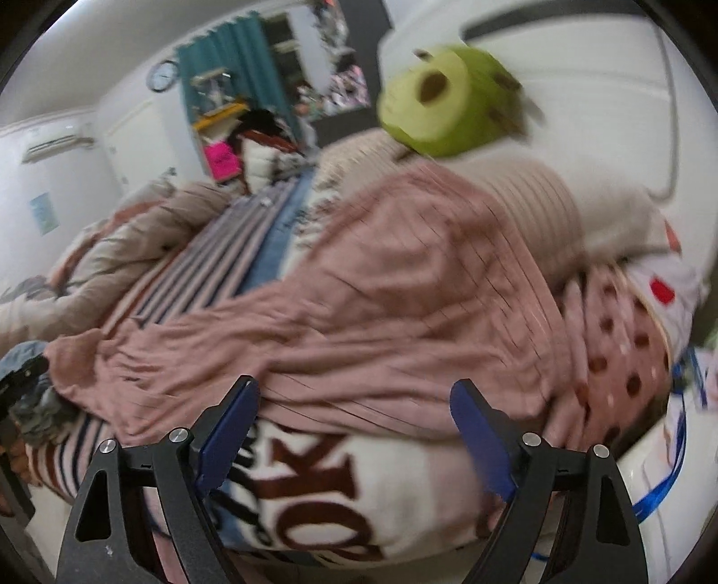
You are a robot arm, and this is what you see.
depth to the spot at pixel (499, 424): 2.9 inches
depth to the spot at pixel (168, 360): 12.8 inches
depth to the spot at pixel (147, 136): 85.1 inches
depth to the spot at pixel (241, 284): 19.0 inches
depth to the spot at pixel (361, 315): 9.1 inches
